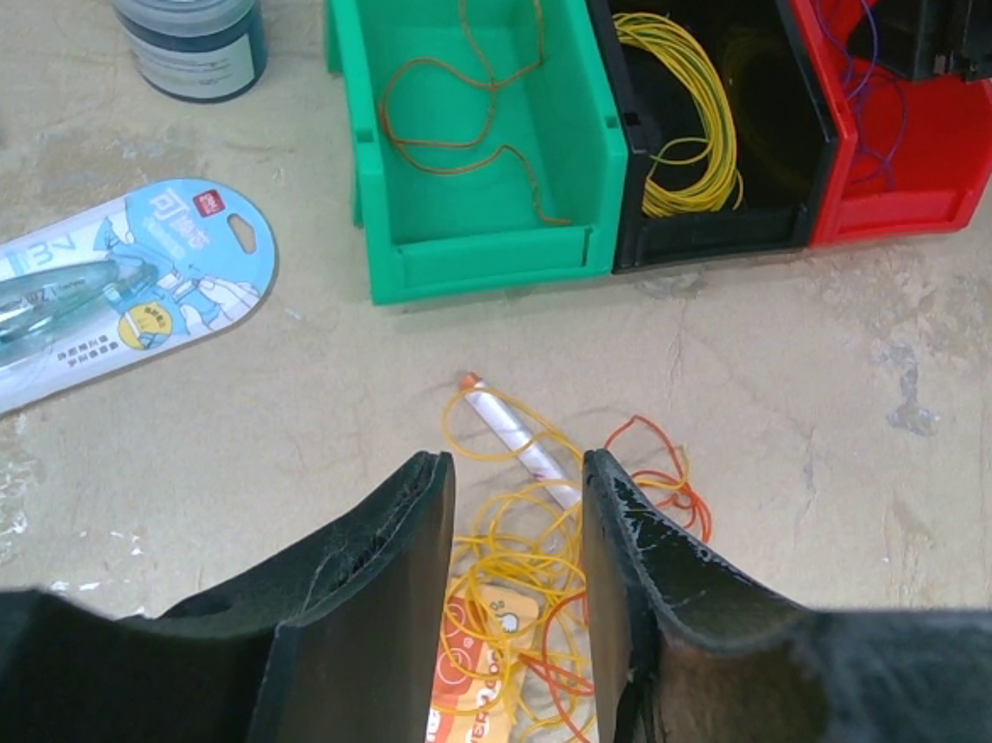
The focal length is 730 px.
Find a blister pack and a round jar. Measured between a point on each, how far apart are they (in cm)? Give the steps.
Blister pack: pixel (63, 293), depth ≈ 30.8 cm
Round jar: pixel (181, 7), depth ≈ 30.7 cm
Difference across the image ≈ 13.2 cm
Depth difference = 30.8 − 30.7 = 0.1 cm
Distance = √(difference across the image² + depth difference²) = √(13.2² + 0.1²) = 13.2 cm
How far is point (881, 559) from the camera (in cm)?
40.0
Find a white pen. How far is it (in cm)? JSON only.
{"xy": [525, 437], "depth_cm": 35.8}
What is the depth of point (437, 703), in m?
0.309
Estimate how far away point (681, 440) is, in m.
0.387
